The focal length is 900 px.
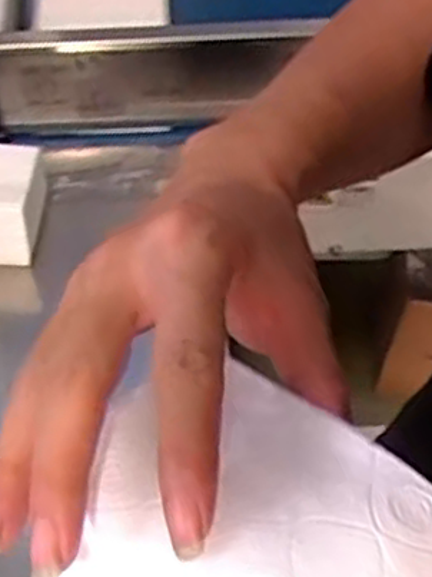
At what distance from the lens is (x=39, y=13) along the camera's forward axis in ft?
5.043

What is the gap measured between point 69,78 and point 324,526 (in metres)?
0.896

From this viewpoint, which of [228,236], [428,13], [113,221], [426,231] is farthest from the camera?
[426,231]

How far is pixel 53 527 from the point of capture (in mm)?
226

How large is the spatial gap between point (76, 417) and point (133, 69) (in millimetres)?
875

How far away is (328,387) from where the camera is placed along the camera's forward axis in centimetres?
27.0

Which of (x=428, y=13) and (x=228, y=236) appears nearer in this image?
(x=228, y=236)

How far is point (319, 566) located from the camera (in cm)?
22.6

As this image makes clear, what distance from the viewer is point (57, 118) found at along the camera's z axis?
109.8 centimetres

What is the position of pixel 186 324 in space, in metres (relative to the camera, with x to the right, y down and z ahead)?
(-0.008, 0.010, 0.248)

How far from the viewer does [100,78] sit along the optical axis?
1060 millimetres

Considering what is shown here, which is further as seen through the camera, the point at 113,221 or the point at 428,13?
the point at 113,221

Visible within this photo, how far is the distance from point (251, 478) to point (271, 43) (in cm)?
91.7

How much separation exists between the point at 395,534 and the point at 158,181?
0.765 meters

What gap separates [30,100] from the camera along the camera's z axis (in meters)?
1.069

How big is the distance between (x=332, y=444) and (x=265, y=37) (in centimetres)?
87.3

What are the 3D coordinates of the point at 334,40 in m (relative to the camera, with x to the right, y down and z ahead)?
(0.051, -0.107, 0.414)

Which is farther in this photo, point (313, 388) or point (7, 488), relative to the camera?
point (313, 388)

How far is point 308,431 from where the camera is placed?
0.266 m

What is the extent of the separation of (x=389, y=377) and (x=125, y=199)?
3.172 ft

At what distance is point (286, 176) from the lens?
0.342 m

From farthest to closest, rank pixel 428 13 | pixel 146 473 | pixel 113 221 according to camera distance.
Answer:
pixel 113 221
pixel 428 13
pixel 146 473

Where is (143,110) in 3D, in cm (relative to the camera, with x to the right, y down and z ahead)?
(-8.9, -21.4, 112.2)
